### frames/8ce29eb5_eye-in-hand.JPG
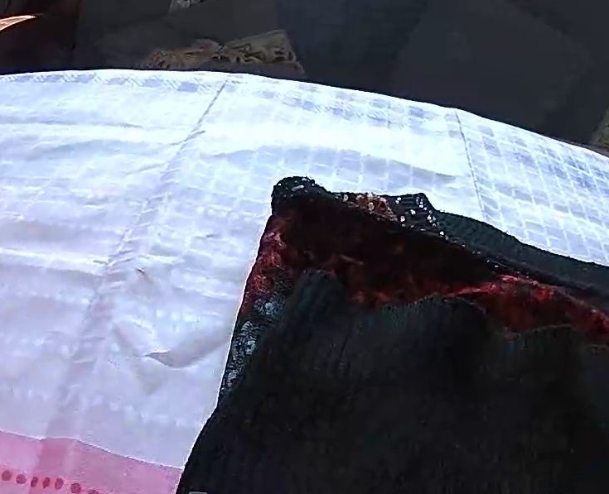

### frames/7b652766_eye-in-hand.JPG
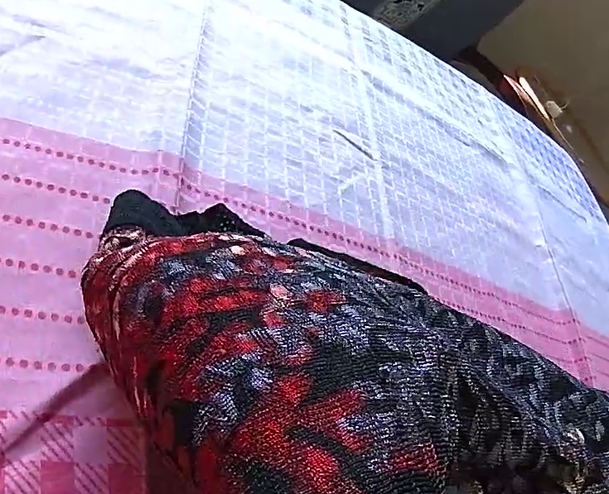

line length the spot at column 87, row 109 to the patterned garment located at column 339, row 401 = 220 mm.
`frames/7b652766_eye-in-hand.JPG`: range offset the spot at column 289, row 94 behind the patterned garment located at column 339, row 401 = 267 mm.
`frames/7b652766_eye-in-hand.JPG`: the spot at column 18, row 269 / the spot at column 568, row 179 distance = 776 mm.
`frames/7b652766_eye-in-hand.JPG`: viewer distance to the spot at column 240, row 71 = 333 mm.
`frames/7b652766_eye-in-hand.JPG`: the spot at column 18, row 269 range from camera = 180 mm.
